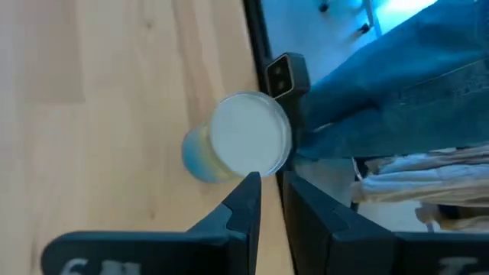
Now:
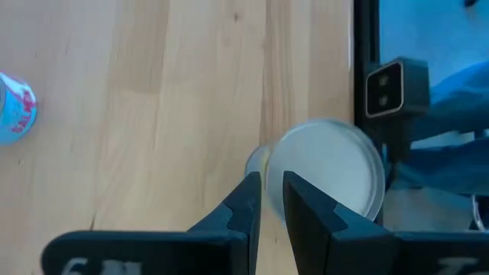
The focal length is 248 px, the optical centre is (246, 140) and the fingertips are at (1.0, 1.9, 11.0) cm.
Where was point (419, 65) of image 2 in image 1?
[298, 56]
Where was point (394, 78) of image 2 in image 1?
[284, 67]
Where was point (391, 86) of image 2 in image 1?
[283, 74]
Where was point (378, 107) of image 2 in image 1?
[278, 90]
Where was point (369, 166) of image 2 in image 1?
[282, 129]
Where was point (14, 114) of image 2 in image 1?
out of view
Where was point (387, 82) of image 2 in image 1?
[280, 71]
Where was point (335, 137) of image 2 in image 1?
[251, 106]
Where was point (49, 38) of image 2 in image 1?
out of view
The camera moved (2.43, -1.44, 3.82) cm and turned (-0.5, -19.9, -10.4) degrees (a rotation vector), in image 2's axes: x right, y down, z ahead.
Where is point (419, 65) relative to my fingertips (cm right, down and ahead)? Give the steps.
Match in image 1: (298, 56)
Lens distortion: small
Without the rotation = (298, 56) rotated by (0.5, 19.9, 10.4) degrees = (418, 61)
Shift in y = 61 - 65 = -4 px, too small to triangulate
Depth ≈ 20.4 cm
Right of the camera ≈ 14.4 cm
Down from the camera ≈ -6.2 cm
Offset = (right, down, depth) - fingertips = (14.4, -6.2, 20.4) - (1.0, 1.9, 11.0) = (13.4, -8.1, 9.4) cm
Between the fingers? no
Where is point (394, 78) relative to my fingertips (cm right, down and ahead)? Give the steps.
Match in image 1: (284, 67)
Lens distortion: small
Without the rotation = (284, 67) rotated by (0.5, 19.9, 10.4) degrees = (397, 72)
Shift in y = 72 - 78 = -6 px, too small to triangulate
Depth ≈ 20.9 cm
Right of the camera = (x - centre x) × depth / focal length = (394 - 246) × 20.9 / 248 = 12.5 cm
Down from the camera = (y - centre y) × depth / focal length = (78 - 140) × 20.9 / 248 = -5.2 cm
Offset = (right, down, depth) - fingertips = (12.5, -5.2, 20.9) - (1.0, 1.9, 11.0) = (11.5, -7.1, 9.9) cm
Between the fingers? no
